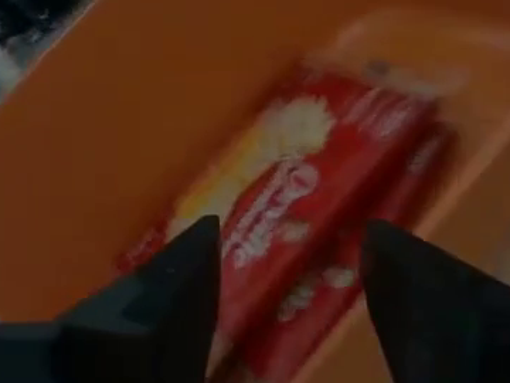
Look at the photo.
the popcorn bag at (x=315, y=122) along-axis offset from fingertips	11.8 cm
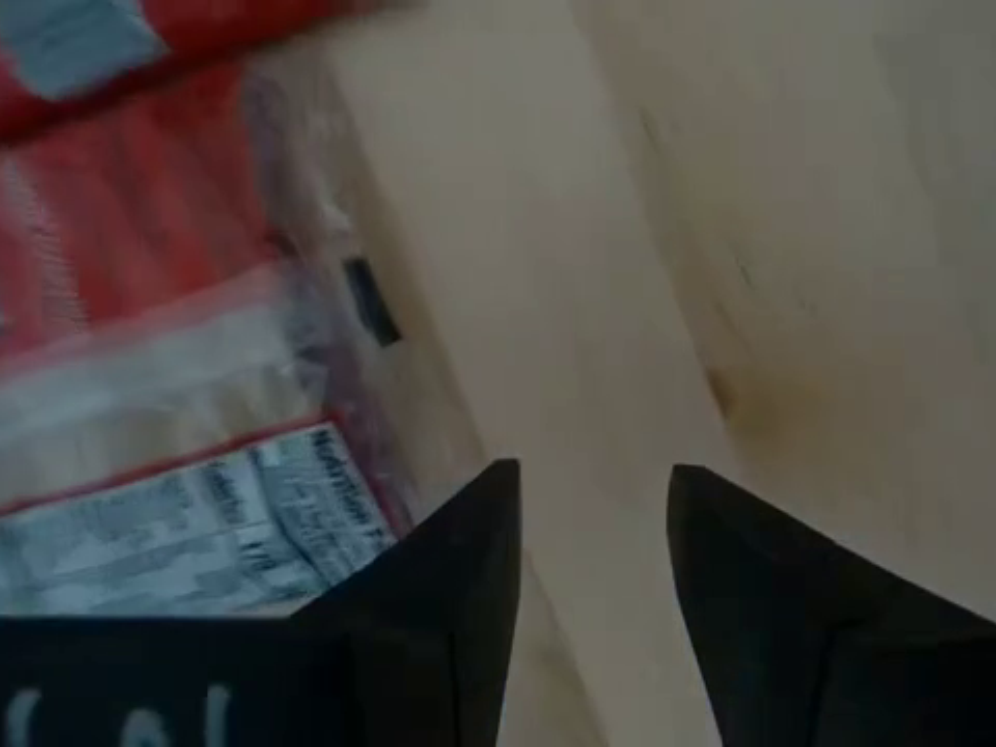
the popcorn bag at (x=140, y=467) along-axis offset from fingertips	2.3 cm
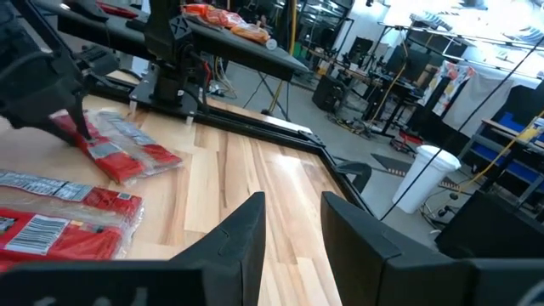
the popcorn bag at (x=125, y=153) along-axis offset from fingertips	26.5 cm
